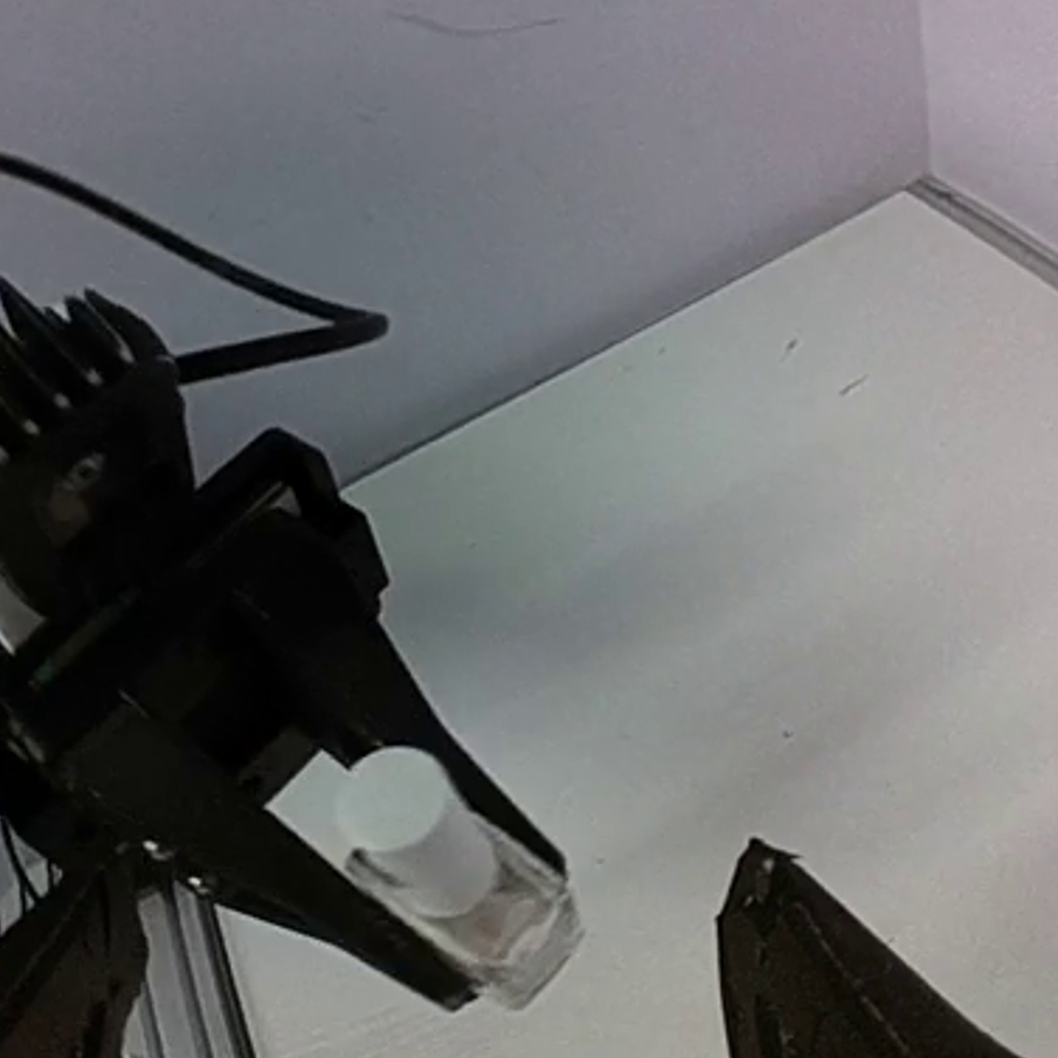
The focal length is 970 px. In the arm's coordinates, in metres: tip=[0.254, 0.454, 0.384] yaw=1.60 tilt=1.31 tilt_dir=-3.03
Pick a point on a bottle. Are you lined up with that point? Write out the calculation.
Bottle: pixel (454, 859)
Spot straight below the gripper: below the image
Error right in the image ~ -0.010 m
Error up in the image ~ 0.020 m
Image right, in the arm's axes = (cos(yaw), sin(yaw)) = (cos(1.60), sin(1.60)) = (-0.029, 1.000)
Image up, in the arm's axes = (-sin(yaw), cos(yaw)) = (-1.000, -0.029)
Move = error right * image right + error up * image up = -0.010 * (-0.029, 1.000) + 0.020 * (-1.000, -0.029) = (-0.020, -0.011) m
Goal = tip + move = (0.254, 0.454) + (-0.020, -0.011) = (0.234, 0.443) m
Distance to move = sqrt((-0.020)**2 + (-0.011)**2) = 0.023 m
Lined up (within 0.02 m)? 0.023 >= 0.02, so no
